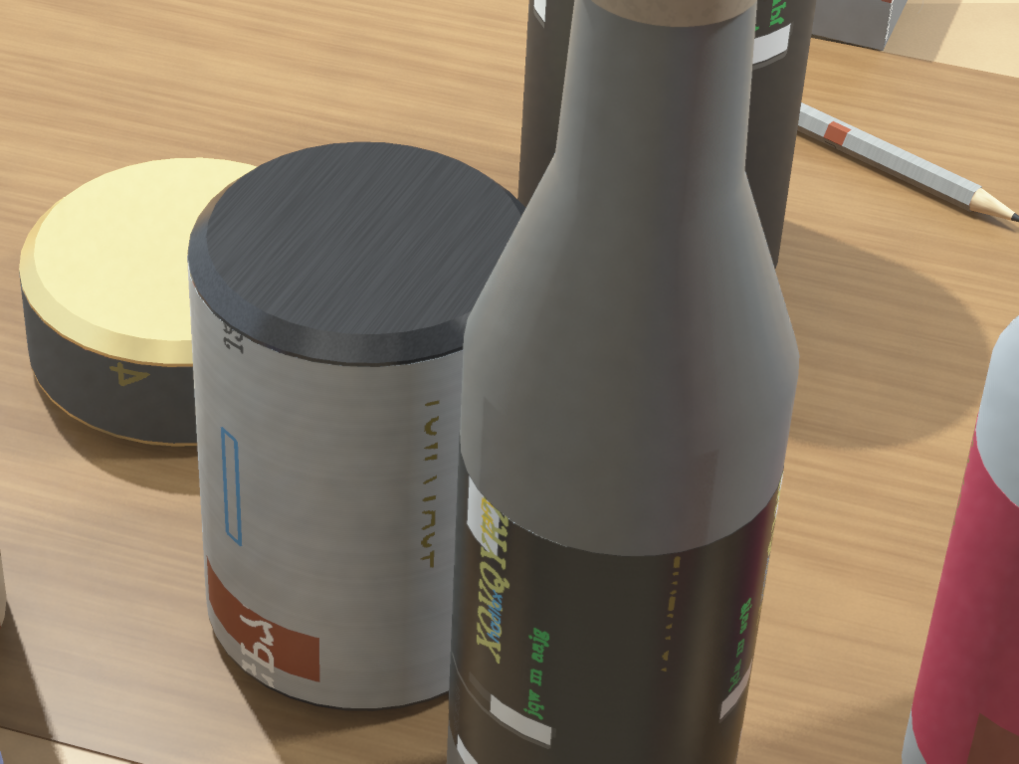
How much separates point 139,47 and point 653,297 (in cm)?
38.8

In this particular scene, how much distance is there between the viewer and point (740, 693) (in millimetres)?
467

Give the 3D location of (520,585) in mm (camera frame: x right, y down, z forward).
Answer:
(2, 37, 433)

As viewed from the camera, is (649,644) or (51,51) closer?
(649,644)

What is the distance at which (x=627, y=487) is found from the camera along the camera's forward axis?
409 millimetres

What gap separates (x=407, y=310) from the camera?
0.477 m

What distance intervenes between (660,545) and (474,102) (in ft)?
1.093

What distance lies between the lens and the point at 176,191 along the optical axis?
0.630 m

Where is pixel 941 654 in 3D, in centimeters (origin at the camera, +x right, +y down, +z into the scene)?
(9.0, 5.7, 50.1)

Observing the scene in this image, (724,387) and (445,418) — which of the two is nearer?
(724,387)

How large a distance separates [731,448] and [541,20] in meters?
0.227

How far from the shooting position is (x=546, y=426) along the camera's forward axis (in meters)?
0.407

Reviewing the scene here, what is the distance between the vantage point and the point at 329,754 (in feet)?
1.744

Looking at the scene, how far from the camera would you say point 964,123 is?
0.733 meters

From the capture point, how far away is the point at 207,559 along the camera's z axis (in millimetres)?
540

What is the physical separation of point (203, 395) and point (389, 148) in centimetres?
6.8

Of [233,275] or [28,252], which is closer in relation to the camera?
[233,275]
